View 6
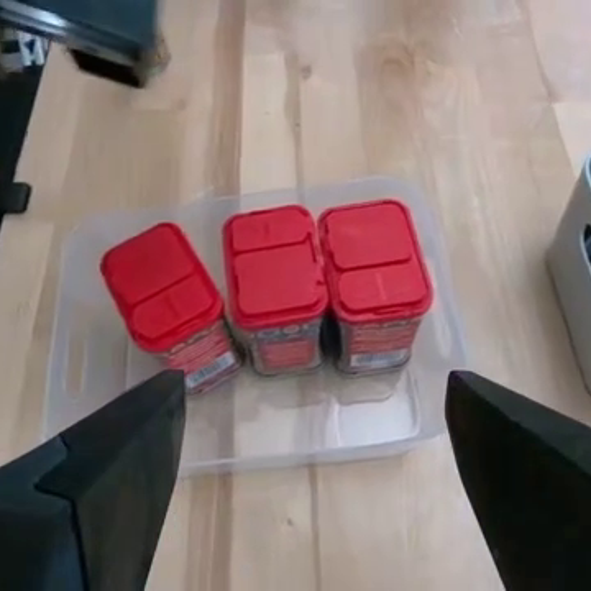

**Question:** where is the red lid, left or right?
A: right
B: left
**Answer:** B

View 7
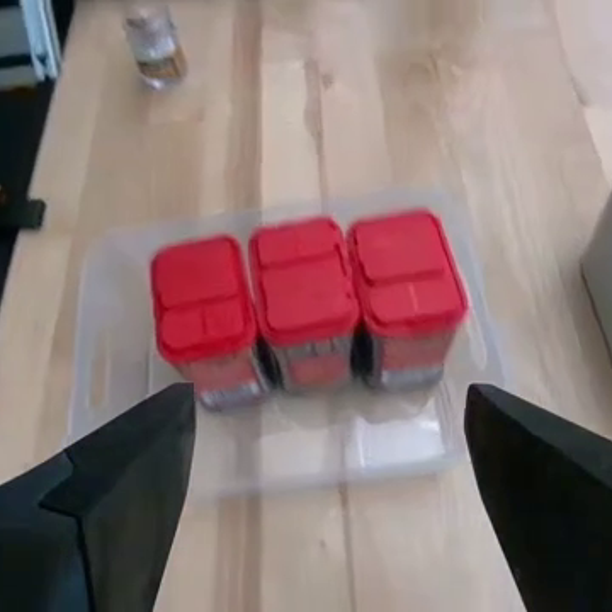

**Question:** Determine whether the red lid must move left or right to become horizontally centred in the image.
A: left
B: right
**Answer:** B

